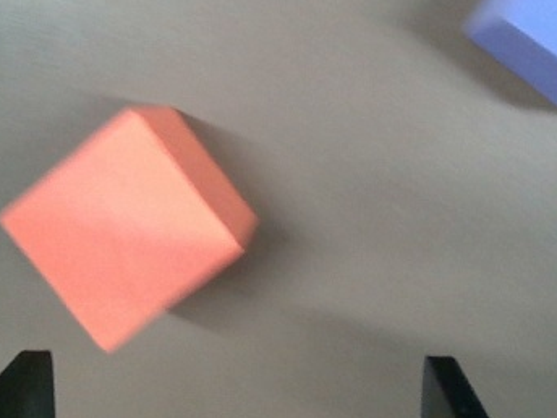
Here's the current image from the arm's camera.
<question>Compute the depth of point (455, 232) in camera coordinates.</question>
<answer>roughly 26.8 cm</answer>
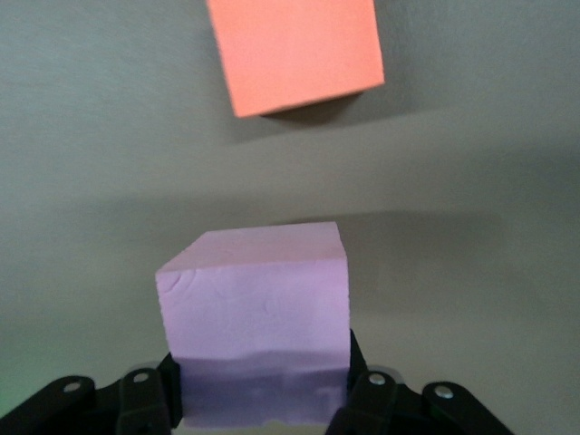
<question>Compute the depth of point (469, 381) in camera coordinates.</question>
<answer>roughly 24.2 cm</answer>
